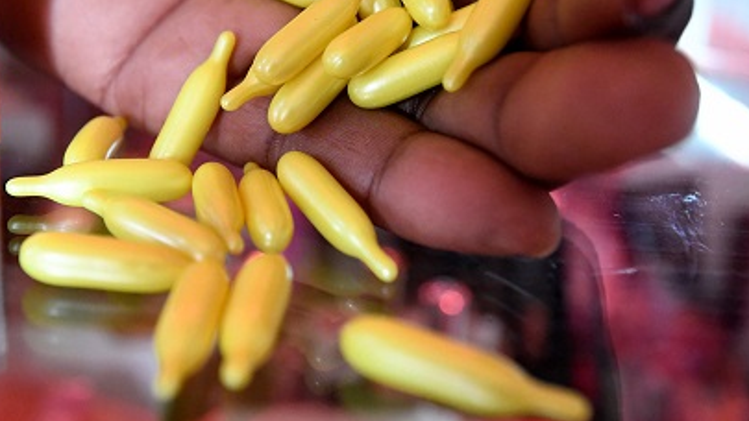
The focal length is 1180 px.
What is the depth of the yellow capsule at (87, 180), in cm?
17.0
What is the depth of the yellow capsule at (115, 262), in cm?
15.2
